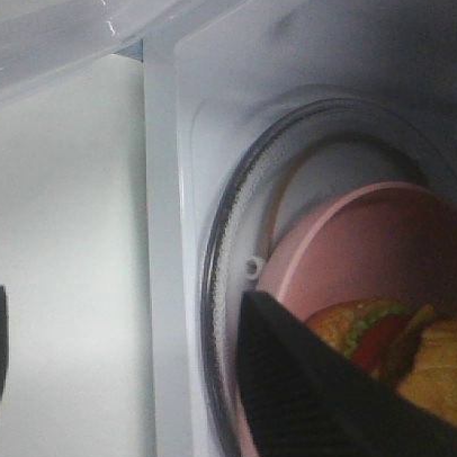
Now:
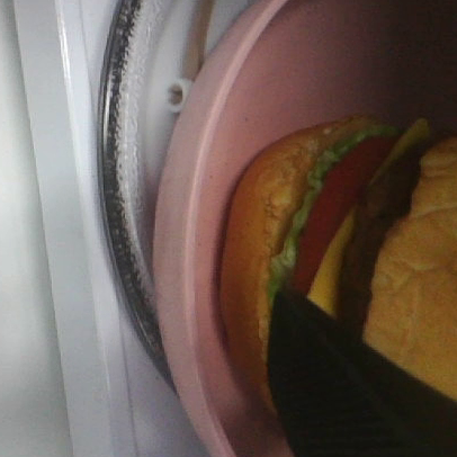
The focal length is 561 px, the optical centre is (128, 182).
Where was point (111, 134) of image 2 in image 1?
[210, 291]
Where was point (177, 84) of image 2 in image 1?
[253, 260]
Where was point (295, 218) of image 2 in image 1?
hidden
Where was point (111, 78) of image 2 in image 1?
[213, 253]
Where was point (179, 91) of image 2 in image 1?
[254, 265]
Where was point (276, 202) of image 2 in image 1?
hidden
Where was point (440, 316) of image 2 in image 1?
hidden
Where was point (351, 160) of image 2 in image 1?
[377, 329]
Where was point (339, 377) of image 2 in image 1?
on the gripper
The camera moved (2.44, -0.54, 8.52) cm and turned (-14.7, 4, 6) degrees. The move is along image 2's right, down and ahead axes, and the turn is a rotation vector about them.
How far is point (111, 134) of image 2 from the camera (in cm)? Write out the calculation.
Match in image 1: (210, 291)
Lens distortion: small
Without the rotation = (210, 291) rotated by (14.7, -4, -6) degrees = (173, 139)
Disparity in x = 173 - 111 = 62 px
Pixels from centre = 173 - 128 = 45 px
Depth = (focal length * move right - pixels from centre * move ahead) / disparity = (561 * 2.44 - 45 * 8.52) / 62 = (1368.84 - 383.4) / 62 = 985.44 / 62 = 15.9 cm
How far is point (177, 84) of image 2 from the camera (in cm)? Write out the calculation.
Match in image 1: (253, 260)
Lens distortion: small
Without the rotation = (253, 260) rotated by (14.7, -4, -6) degrees = (212, 104)
Disparity in x = 212 - 177 = 35 px
Pixels from centre = 212 - 128 = 84 px
Depth = (focal length * move right - pixels from centre * move ahead) / disparity = (561 * 2.44 - 84 * 8.52) / 35 = (1368.84 - 715.68) / 35 = 653.16 / 35 = 18.7 cm
